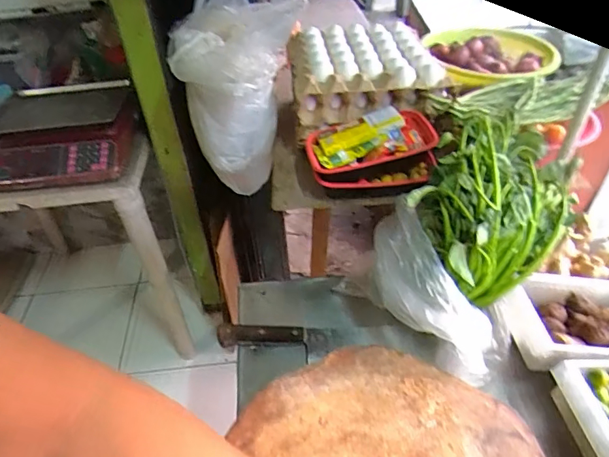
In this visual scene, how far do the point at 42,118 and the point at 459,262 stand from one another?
1.125 meters

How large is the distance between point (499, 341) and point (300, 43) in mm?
661

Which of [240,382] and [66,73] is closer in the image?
[240,382]

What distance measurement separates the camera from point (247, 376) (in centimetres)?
69.2

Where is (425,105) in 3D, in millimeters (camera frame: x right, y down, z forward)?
(229, -233, 849)

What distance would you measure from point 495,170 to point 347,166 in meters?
0.231

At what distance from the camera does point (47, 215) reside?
1.685 metres

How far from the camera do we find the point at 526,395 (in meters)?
0.675

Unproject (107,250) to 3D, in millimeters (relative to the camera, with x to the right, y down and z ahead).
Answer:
(-763, 85, 1740)

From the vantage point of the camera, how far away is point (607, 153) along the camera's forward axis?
1.431 m

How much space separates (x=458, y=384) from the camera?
57.6 cm

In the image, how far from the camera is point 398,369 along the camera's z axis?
1.924ft

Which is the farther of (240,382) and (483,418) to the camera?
(240,382)

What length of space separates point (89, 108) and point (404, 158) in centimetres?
79.7

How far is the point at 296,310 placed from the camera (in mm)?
786

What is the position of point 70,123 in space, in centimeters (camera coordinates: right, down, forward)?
(-57.0, -25.7, 109.4)

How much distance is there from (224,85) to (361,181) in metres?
0.280

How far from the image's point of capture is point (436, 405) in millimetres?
556

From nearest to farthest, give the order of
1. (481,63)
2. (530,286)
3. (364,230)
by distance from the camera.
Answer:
(530,286) < (481,63) < (364,230)

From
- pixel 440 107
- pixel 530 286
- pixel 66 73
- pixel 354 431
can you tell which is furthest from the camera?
pixel 66 73

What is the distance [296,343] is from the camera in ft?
2.356

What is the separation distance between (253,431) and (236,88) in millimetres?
530
